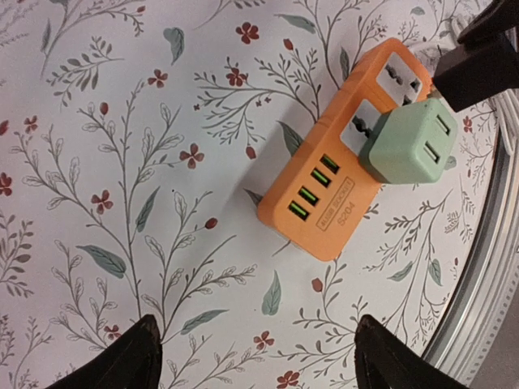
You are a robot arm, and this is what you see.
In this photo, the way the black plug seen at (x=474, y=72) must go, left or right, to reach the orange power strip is left.
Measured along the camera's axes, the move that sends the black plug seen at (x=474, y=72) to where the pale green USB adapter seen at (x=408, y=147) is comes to 45 millimeters left, 42 millimeters down and 7 millimeters forward.
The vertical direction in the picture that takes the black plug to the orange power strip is down.
